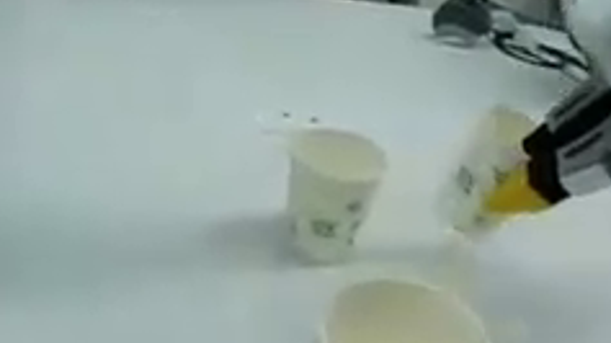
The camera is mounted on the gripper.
What camera-frame translation would place the lifted cup @ [488, 168] exactly where the single cup @ [333, 189] is (left/right, up/down, forward/back)? No need to be exact. Answer: 108 mm to the left, 15 mm down, 9 mm forward.
if the fingers only open to 100 mm, is the single cup @ [333, 189] narrow enough for them? Answer: Yes.
